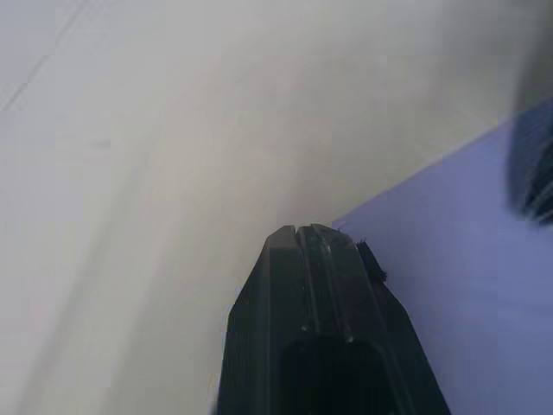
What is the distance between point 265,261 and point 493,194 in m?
0.069

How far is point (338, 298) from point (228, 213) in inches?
2.36

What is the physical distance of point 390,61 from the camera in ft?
0.410

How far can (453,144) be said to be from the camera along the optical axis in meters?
0.104

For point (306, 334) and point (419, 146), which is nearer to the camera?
point (306, 334)

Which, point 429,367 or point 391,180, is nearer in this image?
point 429,367

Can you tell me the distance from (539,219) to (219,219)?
91mm

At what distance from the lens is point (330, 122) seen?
4.74 inches

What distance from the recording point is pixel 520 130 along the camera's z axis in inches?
3.89

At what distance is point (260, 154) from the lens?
12.1 cm

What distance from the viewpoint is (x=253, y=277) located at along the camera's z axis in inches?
2.83

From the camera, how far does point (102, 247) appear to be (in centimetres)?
11.8

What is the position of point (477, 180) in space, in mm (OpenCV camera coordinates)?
(58, -8, 97)

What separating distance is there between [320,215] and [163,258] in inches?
2.05

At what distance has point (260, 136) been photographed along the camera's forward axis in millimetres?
124

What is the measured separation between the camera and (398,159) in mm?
108

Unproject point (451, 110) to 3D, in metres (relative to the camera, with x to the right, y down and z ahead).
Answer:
(0.056, -0.031, 0.109)

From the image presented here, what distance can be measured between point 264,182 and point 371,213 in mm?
36

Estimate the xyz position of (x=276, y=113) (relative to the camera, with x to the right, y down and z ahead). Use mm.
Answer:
(0, -35, 127)

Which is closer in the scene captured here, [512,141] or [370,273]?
[370,273]
